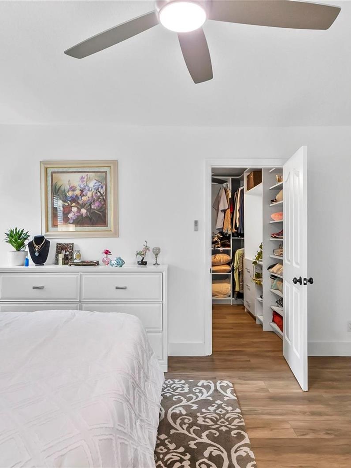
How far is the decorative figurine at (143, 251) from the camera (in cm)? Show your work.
Endpoints: (146, 241), (141, 265)
Physical size ≈ 25.8 cm
Apparent size = √((146 - 141)² + (265 - 241)²) = 25 px
Focal length ≈ 310 px
Distance from the camera = focal length × physical size / apparent size = 310 × 25.8 / 25 = 319.9 cm
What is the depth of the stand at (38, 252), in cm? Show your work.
Endpoints: (38, 235), (38, 265)
Physical size ≈ 30.9 cm
Apparent size = 265 - 235 = 30 px
Distance from the camera = focal length × physical size / apparent size = 310 × 30.9 / 30 = 319.3 cm
